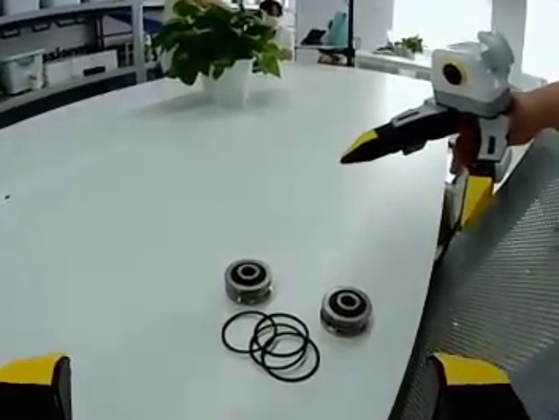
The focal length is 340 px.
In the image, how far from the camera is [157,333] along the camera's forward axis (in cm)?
25.0

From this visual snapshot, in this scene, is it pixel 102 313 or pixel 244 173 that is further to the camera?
pixel 244 173

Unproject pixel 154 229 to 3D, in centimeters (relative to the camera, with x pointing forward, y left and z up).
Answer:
(37.8, 14.7, -2.2)

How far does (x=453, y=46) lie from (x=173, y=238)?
355 mm

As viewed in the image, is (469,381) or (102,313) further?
(102,313)

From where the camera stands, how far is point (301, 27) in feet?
15.497

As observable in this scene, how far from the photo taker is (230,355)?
0.238m

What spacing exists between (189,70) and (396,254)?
0.738m

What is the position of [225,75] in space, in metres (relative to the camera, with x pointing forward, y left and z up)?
(0.855, 0.143, 0.365)

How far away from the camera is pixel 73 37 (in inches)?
86.11

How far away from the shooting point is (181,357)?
23.4 centimetres

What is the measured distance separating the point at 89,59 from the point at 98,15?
47.8cm

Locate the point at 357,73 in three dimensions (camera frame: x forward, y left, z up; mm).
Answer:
(1575, -395, 685)

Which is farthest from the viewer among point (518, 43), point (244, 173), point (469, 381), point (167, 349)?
point (518, 43)

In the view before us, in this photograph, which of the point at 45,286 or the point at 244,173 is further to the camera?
the point at 244,173

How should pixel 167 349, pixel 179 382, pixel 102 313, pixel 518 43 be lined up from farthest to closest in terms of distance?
pixel 518 43, pixel 102 313, pixel 167 349, pixel 179 382

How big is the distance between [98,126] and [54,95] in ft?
6.550

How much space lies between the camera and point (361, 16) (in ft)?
14.691

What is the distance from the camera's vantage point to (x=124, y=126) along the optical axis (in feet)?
2.456

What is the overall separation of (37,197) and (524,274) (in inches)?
24.83

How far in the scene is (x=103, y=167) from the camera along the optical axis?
530mm

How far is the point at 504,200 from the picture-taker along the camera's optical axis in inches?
11.22

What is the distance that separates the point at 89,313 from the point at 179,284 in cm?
9.1
